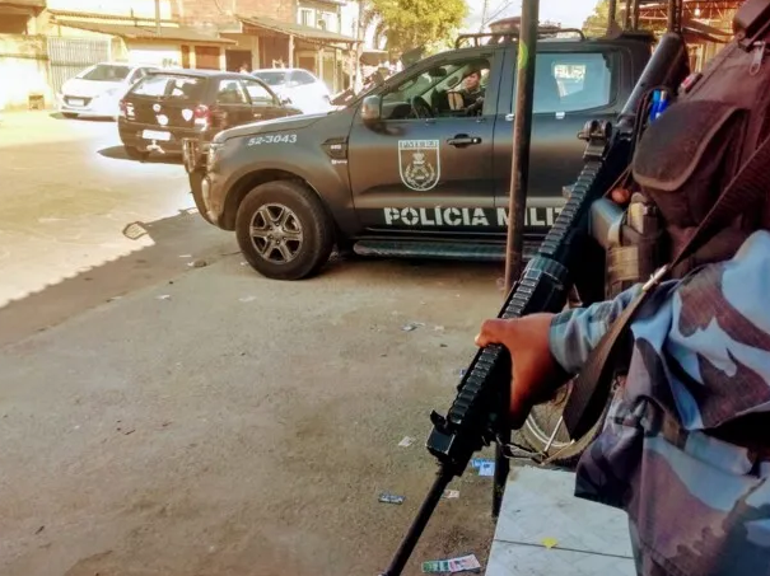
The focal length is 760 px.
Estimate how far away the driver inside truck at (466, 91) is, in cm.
550.0
